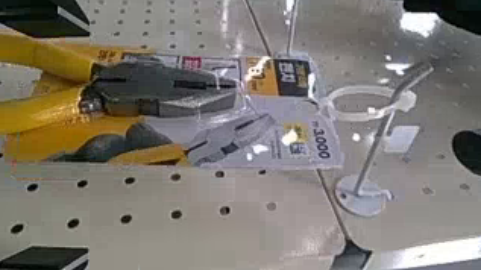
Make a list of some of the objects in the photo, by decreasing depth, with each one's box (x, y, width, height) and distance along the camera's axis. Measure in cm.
- metal display hook: [335, 62, 99, 155]; 21.3 cm
- yellow handled pliers: [49, 114, 227, 53]; 12.8 cm

